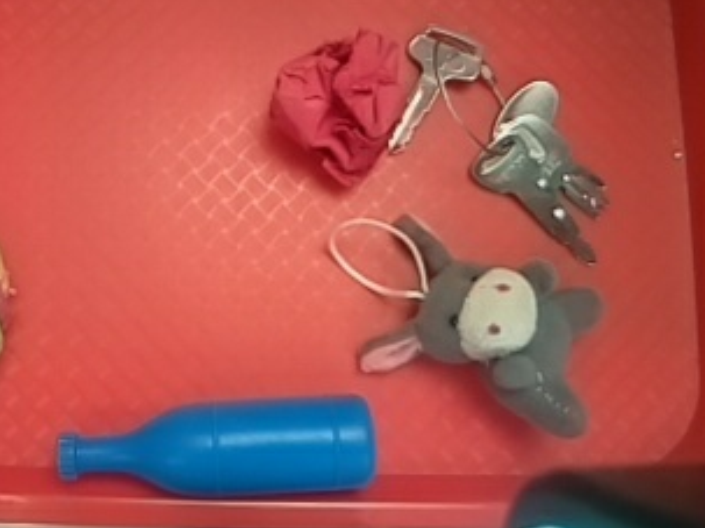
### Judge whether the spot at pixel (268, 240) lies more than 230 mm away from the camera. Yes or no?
Yes.

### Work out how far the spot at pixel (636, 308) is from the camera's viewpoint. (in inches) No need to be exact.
About 12 in.

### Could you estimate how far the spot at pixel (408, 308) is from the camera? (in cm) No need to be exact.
About 29 cm.

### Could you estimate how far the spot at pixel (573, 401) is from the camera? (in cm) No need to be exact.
About 29 cm.

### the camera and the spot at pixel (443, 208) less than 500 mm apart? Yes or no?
Yes.

